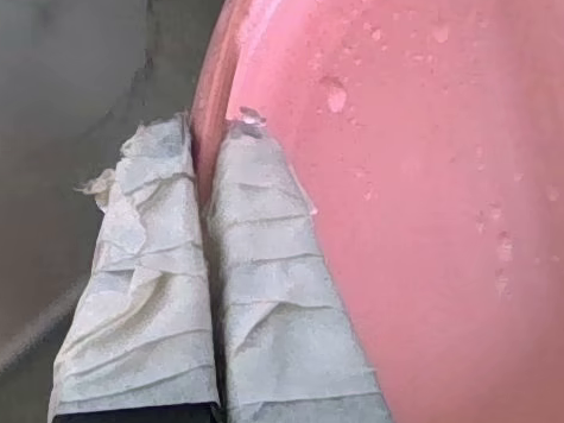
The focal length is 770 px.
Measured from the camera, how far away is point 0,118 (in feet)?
1.79

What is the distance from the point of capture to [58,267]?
0.56 metres

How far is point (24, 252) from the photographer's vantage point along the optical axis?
1.793 ft

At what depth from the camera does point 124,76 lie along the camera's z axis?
0.60 metres

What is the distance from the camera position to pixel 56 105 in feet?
1.86

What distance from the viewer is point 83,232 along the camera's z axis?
1.860 ft

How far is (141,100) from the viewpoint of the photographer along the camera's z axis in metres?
0.60

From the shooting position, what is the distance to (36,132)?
1.828 ft
